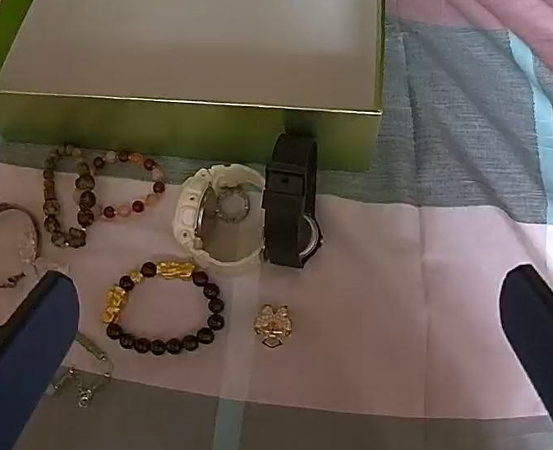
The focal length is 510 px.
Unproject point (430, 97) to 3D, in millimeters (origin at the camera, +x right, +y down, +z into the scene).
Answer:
(107, -85, 329)

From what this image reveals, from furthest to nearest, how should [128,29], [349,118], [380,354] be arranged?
[128,29] → [380,354] → [349,118]

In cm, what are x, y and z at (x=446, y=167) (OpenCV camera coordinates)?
(10.9, -3.5, 31.2)

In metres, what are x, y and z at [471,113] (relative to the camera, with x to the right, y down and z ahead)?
(0.133, -0.073, 0.321)

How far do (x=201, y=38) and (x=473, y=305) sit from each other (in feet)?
0.878

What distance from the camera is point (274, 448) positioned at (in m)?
0.268

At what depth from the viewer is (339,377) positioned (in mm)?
278

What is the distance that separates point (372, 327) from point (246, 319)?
0.072m

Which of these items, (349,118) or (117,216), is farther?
(117,216)

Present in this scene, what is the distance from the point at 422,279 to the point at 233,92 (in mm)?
178

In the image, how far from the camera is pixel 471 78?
0.331 meters

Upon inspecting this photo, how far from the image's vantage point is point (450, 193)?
1.005ft

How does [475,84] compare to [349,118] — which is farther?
[475,84]

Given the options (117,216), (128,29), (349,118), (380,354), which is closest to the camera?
(349,118)

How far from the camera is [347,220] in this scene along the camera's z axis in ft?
1.009

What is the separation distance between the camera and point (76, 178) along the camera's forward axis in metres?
0.331

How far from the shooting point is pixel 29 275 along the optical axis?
309 millimetres

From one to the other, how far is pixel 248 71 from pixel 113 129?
0.106 m

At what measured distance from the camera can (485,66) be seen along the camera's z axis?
0.335 metres

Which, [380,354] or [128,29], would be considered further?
[128,29]

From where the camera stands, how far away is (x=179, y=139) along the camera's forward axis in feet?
0.997

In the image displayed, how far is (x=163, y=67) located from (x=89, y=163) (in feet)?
0.293

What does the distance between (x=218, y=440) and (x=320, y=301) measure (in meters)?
0.101
